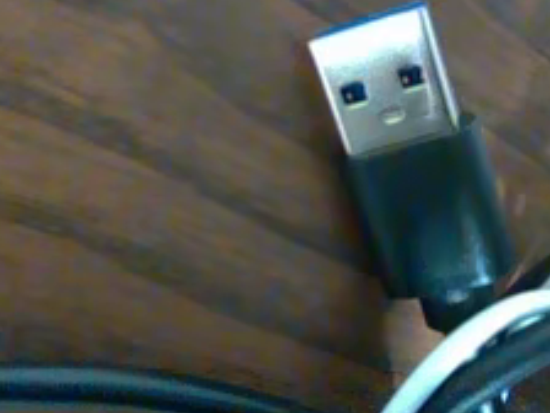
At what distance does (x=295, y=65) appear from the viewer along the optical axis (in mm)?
84

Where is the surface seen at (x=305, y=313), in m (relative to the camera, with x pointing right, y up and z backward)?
(0.004, -0.012, -0.091)

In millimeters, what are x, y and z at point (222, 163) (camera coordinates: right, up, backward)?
(-5, 4, -83)

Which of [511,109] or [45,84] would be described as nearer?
[45,84]

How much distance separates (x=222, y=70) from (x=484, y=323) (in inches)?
1.61

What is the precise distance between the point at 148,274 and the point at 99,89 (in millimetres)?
19

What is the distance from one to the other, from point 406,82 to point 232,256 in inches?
1.02

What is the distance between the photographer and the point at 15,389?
0.078 metres

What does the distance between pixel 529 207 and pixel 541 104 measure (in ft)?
0.044

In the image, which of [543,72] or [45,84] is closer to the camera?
[45,84]

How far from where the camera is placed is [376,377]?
97mm

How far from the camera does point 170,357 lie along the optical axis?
8.5 centimetres

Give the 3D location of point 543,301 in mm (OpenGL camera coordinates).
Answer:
(32, -11, -92)

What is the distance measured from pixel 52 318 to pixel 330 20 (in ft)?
0.135

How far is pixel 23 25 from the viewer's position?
72 mm

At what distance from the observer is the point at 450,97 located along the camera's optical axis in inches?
3.22

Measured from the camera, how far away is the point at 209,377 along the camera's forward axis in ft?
0.287

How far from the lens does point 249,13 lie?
8.0 cm

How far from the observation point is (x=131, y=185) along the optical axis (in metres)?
0.079

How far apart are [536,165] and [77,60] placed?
0.058 metres
